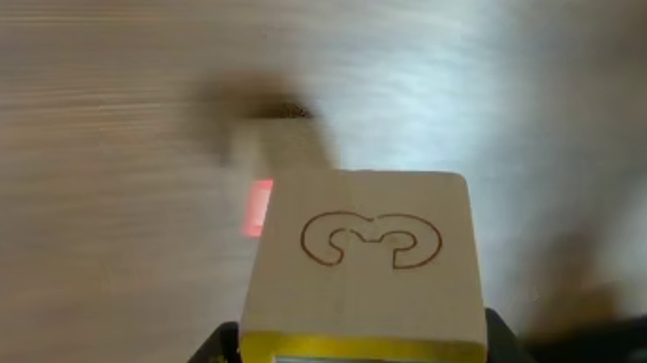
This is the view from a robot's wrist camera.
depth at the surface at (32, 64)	18.1 centimetres
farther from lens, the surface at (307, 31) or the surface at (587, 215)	The surface at (587, 215)
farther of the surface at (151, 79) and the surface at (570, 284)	The surface at (570, 284)
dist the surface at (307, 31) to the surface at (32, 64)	8.4 centimetres
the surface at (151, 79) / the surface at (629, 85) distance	20.1 centimetres
